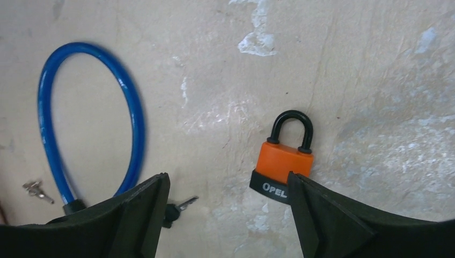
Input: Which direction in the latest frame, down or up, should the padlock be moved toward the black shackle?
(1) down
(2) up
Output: 2
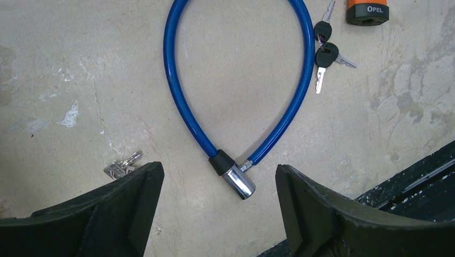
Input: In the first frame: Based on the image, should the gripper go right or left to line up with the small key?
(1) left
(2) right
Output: 1
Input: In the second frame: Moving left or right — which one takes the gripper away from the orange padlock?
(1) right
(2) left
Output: 2
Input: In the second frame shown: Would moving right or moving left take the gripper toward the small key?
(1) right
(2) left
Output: 1
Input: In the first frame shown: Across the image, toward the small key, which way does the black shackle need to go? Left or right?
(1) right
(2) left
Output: 2
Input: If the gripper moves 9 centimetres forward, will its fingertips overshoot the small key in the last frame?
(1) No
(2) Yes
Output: 1
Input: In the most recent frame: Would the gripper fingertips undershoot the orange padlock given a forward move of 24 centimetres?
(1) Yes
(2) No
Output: 2
